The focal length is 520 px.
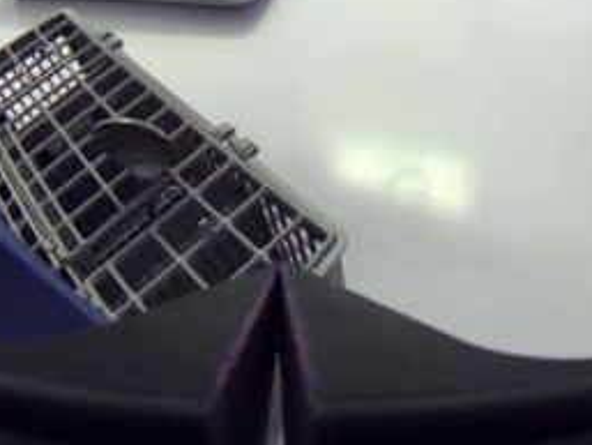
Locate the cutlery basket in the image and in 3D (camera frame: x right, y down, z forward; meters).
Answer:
(104,190), at (-0.070, -0.010, 0.183)

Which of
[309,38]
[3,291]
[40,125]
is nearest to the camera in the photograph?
[3,291]

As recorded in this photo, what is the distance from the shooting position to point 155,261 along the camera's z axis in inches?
6.77

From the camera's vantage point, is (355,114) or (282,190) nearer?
(282,190)

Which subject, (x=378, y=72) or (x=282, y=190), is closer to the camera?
(x=282, y=190)

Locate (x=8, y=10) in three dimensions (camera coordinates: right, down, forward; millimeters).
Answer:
(-333, -232, 497)

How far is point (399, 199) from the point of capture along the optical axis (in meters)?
0.301

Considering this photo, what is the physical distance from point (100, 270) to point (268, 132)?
0.638 ft

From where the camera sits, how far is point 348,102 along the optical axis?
13.48 inches

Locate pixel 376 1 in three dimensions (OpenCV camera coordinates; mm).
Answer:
(67, -177, 392)

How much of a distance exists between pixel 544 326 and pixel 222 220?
7.14 inches

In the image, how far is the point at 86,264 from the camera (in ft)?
0.570

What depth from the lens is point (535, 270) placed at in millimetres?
264

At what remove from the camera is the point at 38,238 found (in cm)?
18.3

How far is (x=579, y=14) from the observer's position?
1.151 ft

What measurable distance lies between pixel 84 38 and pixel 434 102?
221 millimetres

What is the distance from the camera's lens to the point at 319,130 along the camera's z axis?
1.098 ft

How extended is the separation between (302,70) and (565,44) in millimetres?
201
